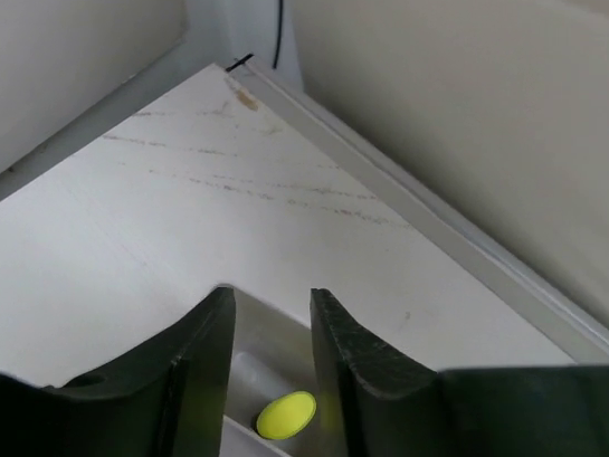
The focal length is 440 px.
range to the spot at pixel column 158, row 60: 48.5 cm
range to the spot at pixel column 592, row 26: 22.7 cm
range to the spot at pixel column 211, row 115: 39.7 cm
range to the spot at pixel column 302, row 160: 38.1 cm
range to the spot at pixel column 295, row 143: 38.9 cm
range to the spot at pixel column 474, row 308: 32.9 cm
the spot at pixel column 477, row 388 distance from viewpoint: 3.3 cm
